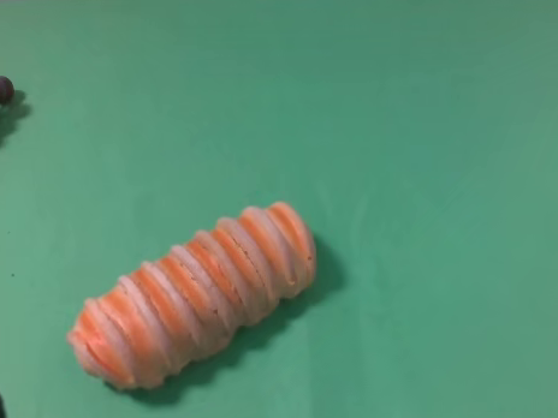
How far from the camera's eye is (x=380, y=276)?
0.44 meters

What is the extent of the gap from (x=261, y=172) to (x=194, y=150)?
54mm

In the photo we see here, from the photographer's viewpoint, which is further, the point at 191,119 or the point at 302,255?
the point at 191,119

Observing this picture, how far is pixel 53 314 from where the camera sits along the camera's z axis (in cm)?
42.9

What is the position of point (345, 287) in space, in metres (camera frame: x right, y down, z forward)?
(0.039, 0.047, 0.433)

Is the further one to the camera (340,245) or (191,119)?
(191,119)

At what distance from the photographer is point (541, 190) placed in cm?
48.0

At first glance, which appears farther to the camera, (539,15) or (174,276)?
(539,15)

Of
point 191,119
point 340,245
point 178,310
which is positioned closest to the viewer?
point 178,310

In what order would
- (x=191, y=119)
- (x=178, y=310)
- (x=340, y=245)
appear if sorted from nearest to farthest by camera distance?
(x=178, y=310) < (x=340, y=245) < (x=191, y=119)

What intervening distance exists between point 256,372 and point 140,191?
0.16 metres

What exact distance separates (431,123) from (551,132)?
8.1 centimetres

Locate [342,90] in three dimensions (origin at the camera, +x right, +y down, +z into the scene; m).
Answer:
(0.047, -0.089, 0.557)

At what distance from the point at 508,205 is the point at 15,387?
1.034 feet

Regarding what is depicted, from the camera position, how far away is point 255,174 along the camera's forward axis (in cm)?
50.1

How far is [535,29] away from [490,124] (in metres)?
0.12

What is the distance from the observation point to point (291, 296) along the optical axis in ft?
1.36

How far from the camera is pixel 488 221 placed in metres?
0.46

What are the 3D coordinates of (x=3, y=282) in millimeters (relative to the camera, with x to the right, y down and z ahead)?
(-169, 45, 446)

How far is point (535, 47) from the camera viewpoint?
583 millimetres

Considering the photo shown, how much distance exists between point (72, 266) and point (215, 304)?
124 mm

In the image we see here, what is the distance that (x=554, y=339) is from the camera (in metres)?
0.40

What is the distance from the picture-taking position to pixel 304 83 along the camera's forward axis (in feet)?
1.85
